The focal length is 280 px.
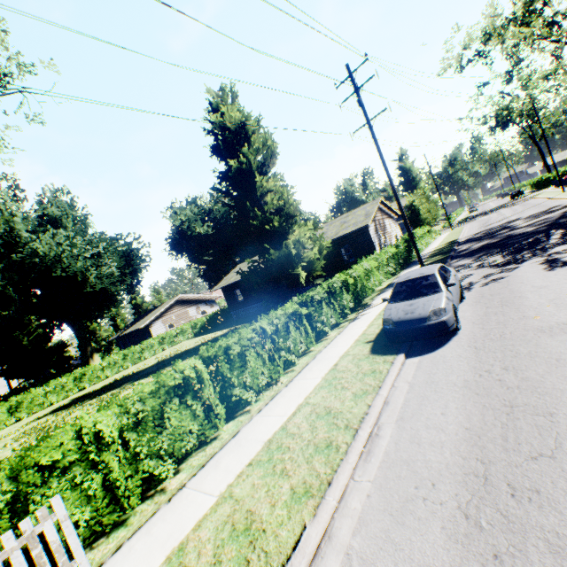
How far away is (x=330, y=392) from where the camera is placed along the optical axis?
698 centimetres

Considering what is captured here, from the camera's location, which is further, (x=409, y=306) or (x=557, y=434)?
(x=409, y=306)

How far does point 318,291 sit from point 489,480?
31.0ft

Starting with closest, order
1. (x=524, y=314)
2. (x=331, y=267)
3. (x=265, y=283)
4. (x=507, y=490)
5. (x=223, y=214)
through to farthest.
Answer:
(x=507, y=490) → (x=524, y=314) → (x=265, y=283) → (x=331, y=267) → (x=223, y=214)

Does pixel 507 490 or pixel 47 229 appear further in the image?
pixel 47 229

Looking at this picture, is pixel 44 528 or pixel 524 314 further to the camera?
pixel 524 314

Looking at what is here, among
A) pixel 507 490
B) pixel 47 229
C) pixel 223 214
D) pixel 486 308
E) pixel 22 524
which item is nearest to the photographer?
pixel 507 490

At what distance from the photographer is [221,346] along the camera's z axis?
799 centimetres

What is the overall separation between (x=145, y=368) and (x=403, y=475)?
24.5 meters

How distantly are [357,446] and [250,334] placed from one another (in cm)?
475

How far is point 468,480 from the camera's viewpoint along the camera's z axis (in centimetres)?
355

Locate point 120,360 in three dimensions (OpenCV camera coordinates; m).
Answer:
(-16.61, 7.83, 28.97)

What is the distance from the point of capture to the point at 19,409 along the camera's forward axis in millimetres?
22641

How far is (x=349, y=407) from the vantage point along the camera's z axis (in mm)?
5988

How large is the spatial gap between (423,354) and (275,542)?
5.44 metres

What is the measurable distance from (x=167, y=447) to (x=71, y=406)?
64.6 feet

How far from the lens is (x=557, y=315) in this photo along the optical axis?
660 cm

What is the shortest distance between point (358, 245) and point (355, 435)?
21530 mm

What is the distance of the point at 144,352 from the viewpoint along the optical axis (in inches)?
1217

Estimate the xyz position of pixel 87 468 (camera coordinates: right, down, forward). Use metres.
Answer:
(-3.53, 3.33, 5.11)

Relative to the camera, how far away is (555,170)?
109 ft

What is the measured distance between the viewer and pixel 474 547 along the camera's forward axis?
2838 millimetres

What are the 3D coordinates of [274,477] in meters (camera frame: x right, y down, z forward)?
(-0.16, 3.28, 4.80)
